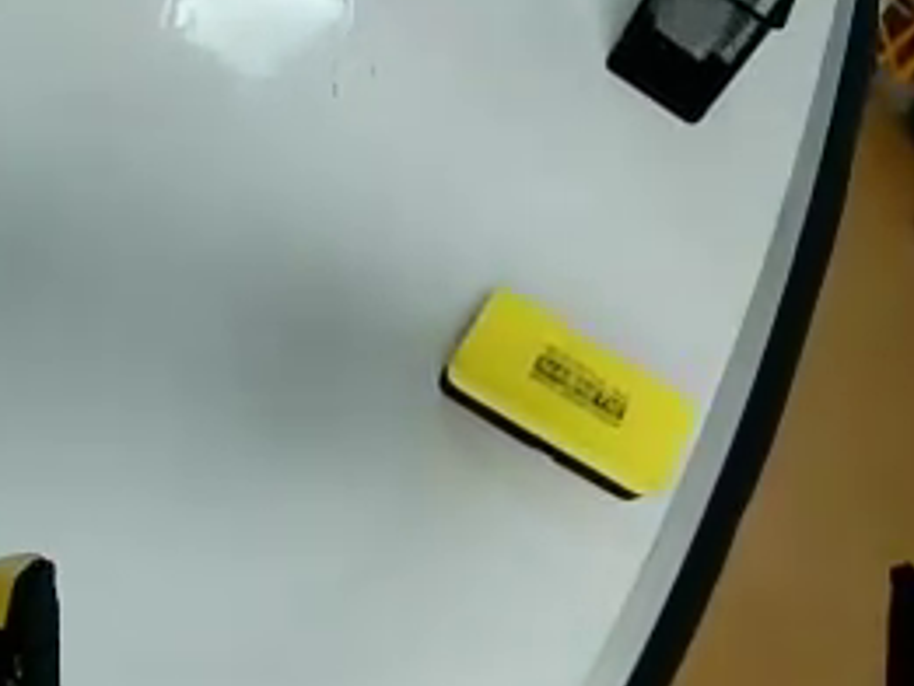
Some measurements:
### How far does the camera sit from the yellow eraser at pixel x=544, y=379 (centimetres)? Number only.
31.3

